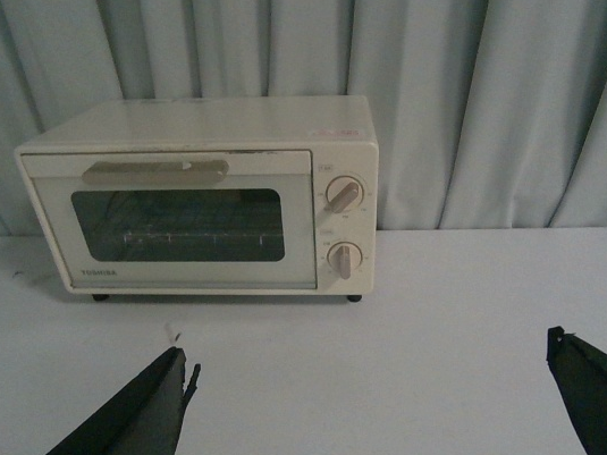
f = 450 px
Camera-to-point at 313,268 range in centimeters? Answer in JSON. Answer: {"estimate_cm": 45.9}
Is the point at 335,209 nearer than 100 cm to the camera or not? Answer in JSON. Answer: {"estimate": true}
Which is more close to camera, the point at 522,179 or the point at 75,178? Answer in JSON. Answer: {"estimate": "point at 75,178"}
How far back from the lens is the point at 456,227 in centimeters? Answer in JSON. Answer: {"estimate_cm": 63.7}
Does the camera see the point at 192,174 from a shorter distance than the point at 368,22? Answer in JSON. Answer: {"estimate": true}
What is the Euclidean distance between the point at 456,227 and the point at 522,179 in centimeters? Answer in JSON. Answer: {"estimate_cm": 10.6}
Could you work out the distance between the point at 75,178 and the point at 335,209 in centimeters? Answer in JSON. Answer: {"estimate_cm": 24.9}
